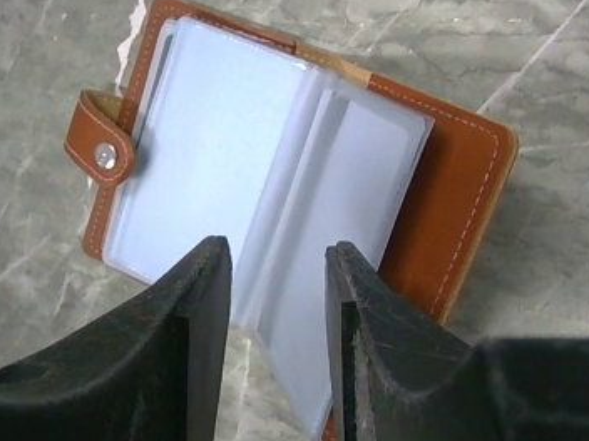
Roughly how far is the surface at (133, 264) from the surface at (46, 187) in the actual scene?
55 millimetres
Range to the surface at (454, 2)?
The depth is 202 millimetres.
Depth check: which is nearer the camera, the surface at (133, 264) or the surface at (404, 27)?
The surface at (404, 27), it seems.
